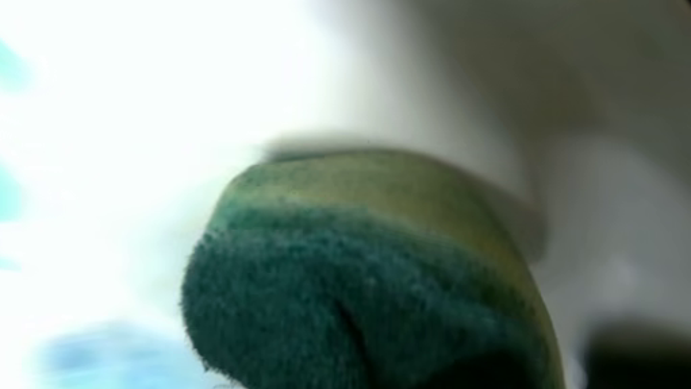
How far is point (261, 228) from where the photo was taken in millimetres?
66

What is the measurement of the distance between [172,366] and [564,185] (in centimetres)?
8.3

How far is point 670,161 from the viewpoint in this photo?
79 millimetres

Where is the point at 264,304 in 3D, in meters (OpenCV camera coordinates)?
(-0.012, 0.017, 0.066)

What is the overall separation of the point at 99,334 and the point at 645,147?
4.14 inches

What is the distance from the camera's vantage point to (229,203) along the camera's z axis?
0.069 m

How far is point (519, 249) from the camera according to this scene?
8.5cm

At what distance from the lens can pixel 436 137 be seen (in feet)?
0.245

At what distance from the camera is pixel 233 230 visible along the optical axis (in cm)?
6.7

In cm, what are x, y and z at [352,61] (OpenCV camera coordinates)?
(0.1, -2.0, 6.6)

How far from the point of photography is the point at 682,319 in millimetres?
88

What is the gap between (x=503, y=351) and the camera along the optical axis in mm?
66

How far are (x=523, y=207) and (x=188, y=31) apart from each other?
0.064m

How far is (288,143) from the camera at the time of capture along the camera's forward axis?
7.1 cm

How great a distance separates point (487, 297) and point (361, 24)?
0.045 meters

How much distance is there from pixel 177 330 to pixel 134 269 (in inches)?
0.58

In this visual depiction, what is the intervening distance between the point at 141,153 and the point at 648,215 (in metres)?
0.091

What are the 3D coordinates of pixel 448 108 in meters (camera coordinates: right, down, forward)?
(0.017, -0.014, 0.073)
